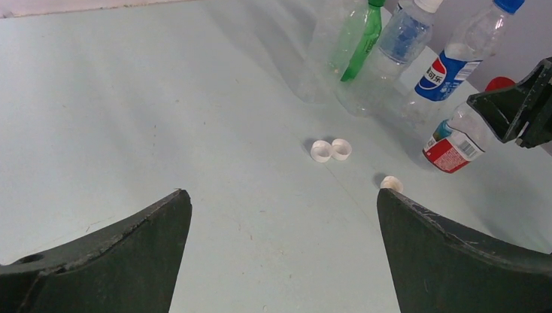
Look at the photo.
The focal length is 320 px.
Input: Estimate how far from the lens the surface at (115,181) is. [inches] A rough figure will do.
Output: roughly 15 in
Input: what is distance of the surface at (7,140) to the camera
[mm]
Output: roughly 390 mm
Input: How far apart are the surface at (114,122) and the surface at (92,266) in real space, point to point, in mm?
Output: roughly 403 mm
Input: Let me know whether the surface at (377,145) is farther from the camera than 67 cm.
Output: nope
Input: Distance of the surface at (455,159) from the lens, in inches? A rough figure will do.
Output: roughly 18 in
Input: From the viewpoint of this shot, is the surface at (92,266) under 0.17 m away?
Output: yep
